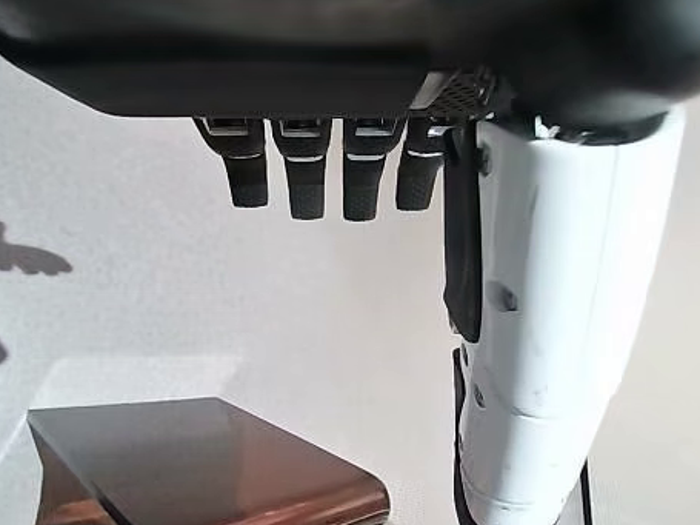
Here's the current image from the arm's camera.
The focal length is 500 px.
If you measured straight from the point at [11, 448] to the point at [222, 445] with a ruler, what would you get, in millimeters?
about 261 mm
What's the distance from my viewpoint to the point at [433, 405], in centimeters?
about 120.1 cm
